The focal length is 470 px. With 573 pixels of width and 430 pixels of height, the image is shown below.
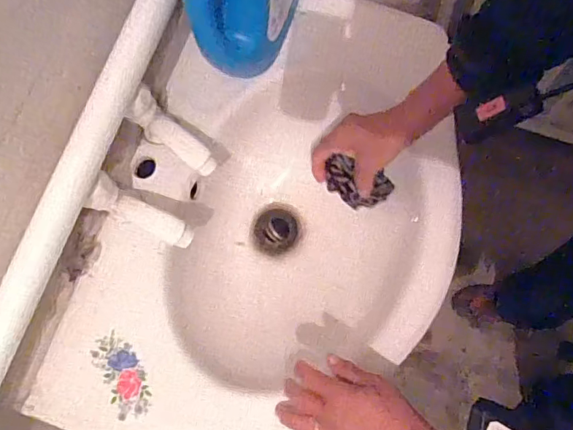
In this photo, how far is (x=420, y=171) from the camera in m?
0.54

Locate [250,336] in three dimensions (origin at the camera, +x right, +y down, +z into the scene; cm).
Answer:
(-4.3, 15.2, 58.5)

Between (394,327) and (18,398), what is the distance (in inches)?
16.37

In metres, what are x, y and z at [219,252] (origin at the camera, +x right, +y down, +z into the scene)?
(-0.087, 0.051, 0.640)

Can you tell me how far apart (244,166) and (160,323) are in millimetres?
228

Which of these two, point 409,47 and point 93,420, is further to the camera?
point 409,47

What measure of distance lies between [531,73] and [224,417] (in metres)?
0.45

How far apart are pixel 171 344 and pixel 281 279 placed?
0.543 feet

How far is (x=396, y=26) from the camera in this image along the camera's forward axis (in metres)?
0.57

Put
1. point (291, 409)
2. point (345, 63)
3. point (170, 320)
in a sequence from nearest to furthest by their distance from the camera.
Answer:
point (291, 409), point (170, 320), point (345, 63)

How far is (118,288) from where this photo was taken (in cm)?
54.2

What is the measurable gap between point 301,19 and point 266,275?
0.32 m

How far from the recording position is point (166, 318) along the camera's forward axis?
0.53 m

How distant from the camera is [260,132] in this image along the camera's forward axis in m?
0.62

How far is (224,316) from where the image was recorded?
0.60 metres

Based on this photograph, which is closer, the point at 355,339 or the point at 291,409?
the point at 291,409

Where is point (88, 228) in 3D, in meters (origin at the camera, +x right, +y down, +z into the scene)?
(-0.217, 0.017, 0.552)

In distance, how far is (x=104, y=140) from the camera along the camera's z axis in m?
0.50

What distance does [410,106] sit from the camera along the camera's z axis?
18.12 inches

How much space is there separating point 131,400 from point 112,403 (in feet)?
0.06

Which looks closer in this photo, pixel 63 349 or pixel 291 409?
pixel 291 409

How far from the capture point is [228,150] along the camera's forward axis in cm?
61.6

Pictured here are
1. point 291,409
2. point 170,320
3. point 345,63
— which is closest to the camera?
point 291,409
